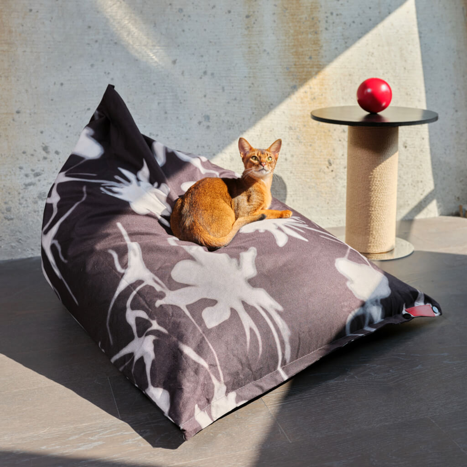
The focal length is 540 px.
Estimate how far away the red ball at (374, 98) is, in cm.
287.9
